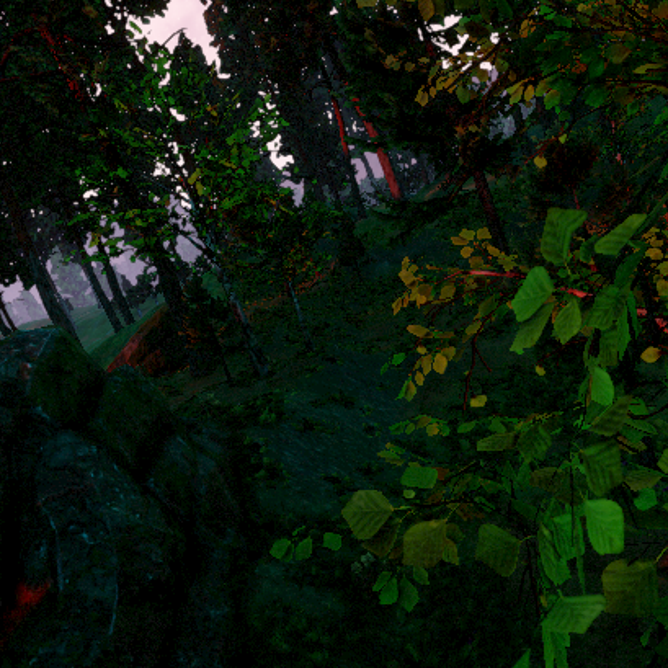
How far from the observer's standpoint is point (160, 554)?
6566 mm

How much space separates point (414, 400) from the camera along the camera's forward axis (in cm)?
1705

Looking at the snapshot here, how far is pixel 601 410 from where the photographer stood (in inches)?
36.2

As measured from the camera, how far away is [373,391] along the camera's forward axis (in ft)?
55.6

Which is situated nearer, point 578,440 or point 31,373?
point 31,373

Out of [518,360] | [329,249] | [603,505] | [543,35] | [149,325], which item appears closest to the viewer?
[603,505]

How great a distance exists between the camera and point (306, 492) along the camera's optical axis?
10.2m

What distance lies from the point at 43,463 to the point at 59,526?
111cm

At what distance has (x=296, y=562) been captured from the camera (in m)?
8.37

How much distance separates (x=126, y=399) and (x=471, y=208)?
87.6 feet

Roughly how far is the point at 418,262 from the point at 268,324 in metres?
9.44

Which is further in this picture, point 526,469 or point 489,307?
point 489,307

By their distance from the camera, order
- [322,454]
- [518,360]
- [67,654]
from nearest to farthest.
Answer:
[67,654], [322,454], [518,360]

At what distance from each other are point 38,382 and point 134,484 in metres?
2.26

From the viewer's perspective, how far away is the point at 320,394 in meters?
15.7

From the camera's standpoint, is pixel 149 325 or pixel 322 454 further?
pixel 149 325

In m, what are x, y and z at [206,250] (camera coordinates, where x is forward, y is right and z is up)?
(16.44, -4.11, 2.67)

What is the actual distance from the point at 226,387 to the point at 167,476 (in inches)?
339

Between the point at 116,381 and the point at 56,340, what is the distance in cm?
122

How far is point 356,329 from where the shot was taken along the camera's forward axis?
26.0 meters

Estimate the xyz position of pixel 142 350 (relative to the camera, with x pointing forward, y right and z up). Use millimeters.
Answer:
(26044, -9734, -815)

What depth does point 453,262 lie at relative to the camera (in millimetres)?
27544

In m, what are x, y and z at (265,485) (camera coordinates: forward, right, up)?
(10.15, -1.35, -2.93)
